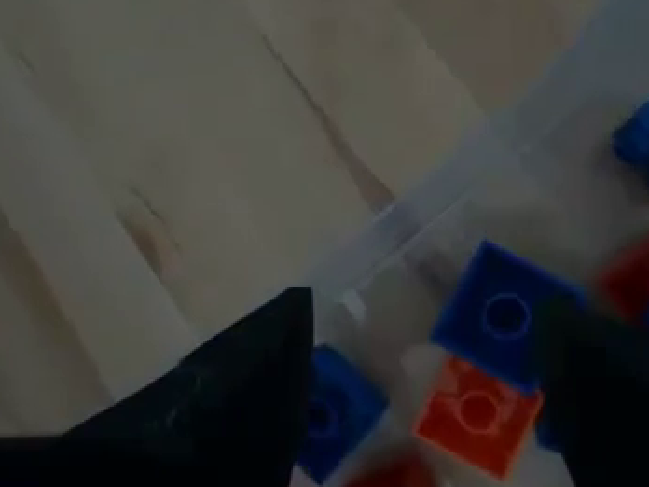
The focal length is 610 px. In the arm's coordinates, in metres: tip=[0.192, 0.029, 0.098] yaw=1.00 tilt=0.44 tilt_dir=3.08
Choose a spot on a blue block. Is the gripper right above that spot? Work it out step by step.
Blue block: pixel (485, 320)
Going straight down, the gripper lands at: (459, 279)
Offset right in the image: about 0.007 m
Offset up in the image: about -0.011 m
Image right, in the arm's axes = (cos(yaw), sin(yaw)) = (cos(1.00), sin(1.00)) = (0.540, 0.841)
Image up, in the arm's axes = (-sin(yaw), cos(yaw)) = (-0.841, 0.540)
Move = offset right * image right + offset up * image up = 0.007 * (0.540, 0.841) + (-0.011) * (-0.841, 0.540) = (0.013, 0.000) m
New position = tip + move = (0.192, 0.029) + (0.013, 0.000) = (0.205, 0.029) m
Length of the move = sqrt(0.013^2 + 0.000^2) = 0.013 m
Lined up (within 0.02 m)? 0.013 < 0.02, so yes
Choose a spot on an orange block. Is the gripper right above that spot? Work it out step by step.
Orange block: pixel (476, 420)
Going straight down, the gripper lands at: (459, 279)
Offset right in the image: about 0.004 m
Offset up in the image: about -0.046 m
Image right, in the arm's axes = (cos(yaw), sin(yaw)) = (cos(1.00), sin(1.00)) = (0.540, 0.841)
Image up, in the arm's axes = (-sin(yaw), cos(yaw)) = (-0.841, 0.540)
Move = offset right * image right + offset up * image up = 0.004 * (0.540, 0.841) + (-0.046) * (-0.841, 0.540) = (0.041, -0.021) m
New position = tip + move = (0.192, 0.029) + (0.041, -0.021) = (0.233, 0.008) m
Length of the move = sqrt(0.041^2 + (-0.021)^2) = 0.046 m
Lined up (within 0.02 m)? 0.046 >= 0.02, so no
